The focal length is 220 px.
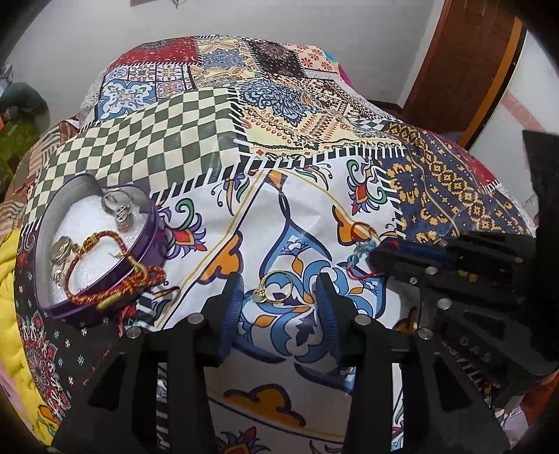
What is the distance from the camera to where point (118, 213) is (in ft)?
0.34

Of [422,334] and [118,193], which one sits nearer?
[422,334]

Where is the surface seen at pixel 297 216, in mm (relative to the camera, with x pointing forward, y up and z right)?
(137, 5, 11)

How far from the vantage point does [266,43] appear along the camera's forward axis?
1.630 ft

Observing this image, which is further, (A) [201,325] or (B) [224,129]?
(B) [224,129]

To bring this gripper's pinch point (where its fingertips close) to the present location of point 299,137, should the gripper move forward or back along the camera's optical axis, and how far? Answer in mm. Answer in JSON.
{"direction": "forward", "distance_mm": 47}

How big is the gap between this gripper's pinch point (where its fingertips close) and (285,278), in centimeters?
0.6

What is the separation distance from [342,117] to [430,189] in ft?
0.50

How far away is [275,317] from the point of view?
0.352ft

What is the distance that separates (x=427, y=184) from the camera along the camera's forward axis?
0.19 metres

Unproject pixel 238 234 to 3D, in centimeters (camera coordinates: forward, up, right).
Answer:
(13.6, -0.6, -2.7)

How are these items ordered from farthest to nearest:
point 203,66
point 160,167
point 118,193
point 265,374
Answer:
point 203,66 > point 160,167 > point 118,193 > point 265,374

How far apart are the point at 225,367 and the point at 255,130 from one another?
0.16 m

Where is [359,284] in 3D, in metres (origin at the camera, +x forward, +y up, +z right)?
(0.134, -0.040, 0.053)

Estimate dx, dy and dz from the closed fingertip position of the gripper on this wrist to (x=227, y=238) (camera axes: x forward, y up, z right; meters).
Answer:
(0.004, 0.026, -0.033)

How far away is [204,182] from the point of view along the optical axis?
0.455 feet

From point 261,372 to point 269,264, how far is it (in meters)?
0.06

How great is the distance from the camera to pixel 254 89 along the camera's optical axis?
0.611ft

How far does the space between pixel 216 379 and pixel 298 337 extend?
4.9cm

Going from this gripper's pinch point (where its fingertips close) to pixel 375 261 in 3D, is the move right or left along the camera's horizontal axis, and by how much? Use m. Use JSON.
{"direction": "right", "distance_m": 0.065}

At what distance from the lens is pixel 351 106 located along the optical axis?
0.45 meters

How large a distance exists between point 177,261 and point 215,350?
0.236 ft

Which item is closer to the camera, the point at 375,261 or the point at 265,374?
the point at 265,374

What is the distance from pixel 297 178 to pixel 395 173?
105 mm

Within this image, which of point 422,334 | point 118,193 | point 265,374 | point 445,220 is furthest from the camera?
point 445,220

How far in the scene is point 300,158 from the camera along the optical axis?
15.6 cm

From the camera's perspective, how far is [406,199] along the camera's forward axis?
0.17 m
